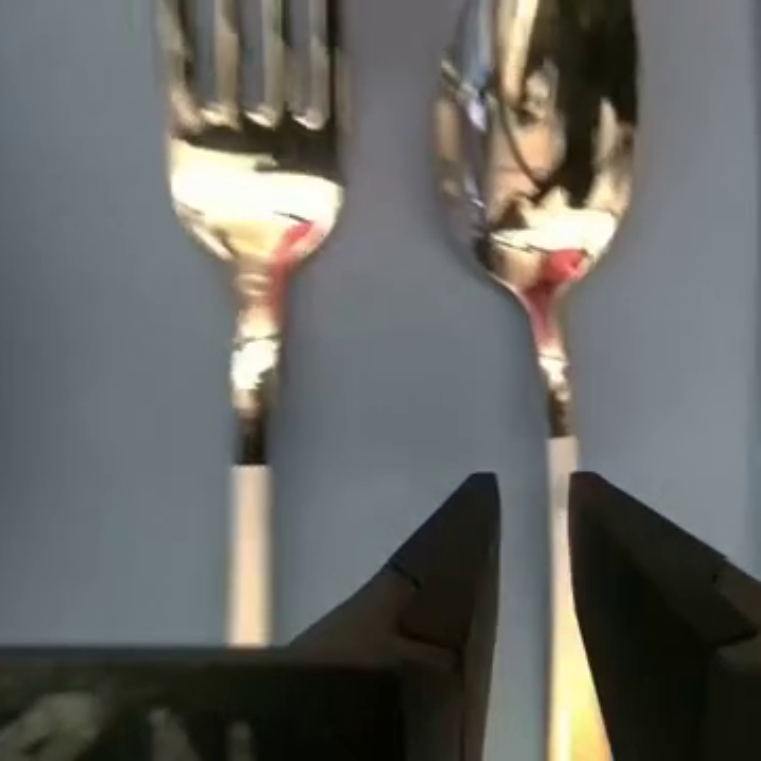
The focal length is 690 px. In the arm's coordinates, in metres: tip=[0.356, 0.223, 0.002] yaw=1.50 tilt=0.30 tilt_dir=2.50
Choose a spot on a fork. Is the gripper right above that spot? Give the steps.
Fork: pixel (250, 212)
Going straight down, the gripper lands at: (525, 477)
Gap right in the image ≈ -0.044 m
Gap up in the image ≈ 0.044 m
Image right, in the arm's axes = (cos(yaw), sin(yaw)) = (cos(1.50), sin(1.50)) = (0.071, 0.997)
Image up, in the arm's axes = (-sin(yaw), cos(yaw)) = (-0.997, 0.071)
Move = gap right × image right + gap up × image up = -0.044 × (0.071, 0.997) + 0.044 × (-0.997, 0.071) = (-0.047, -0.041) m
New position = tip + move = (0.356, 0.223) + (-0.047, -0.041) = (0.309, 0.182) m
Length of the move = √((-0.047)² + (-0.041)²) = 0.062 m
Lined up (within 0.02 m)? 0.062 ≥ 0.02, so no
